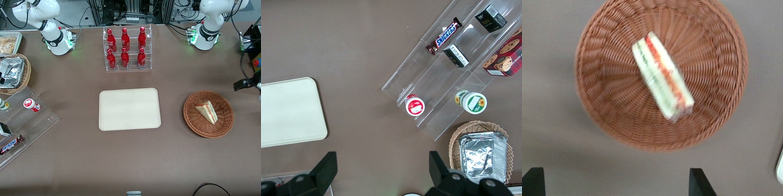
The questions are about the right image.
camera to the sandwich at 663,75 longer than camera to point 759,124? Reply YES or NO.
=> NO
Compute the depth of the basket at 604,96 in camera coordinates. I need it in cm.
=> Looks like 46.5 centimeters.
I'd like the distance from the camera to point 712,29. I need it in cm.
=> Point 712,29 sits about 42.8 centimeters away.
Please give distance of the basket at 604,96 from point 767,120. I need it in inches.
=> About 13.0 inches, straight-line.
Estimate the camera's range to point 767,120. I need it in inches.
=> I'd say 20.1 inches.
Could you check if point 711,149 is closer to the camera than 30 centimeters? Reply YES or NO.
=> NO
